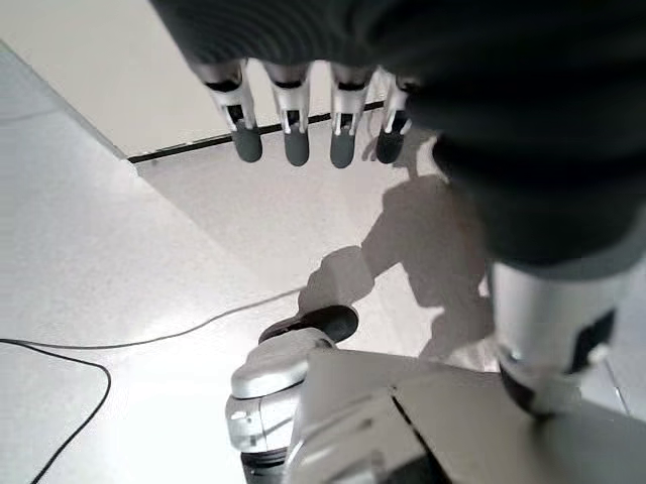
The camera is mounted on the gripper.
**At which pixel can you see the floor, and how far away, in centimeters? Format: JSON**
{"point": [121, 273], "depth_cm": 68.0}

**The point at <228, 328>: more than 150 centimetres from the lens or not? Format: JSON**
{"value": false}

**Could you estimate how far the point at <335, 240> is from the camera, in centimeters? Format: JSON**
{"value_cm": 70.3}

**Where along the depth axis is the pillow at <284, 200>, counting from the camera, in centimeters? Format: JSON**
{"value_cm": null}

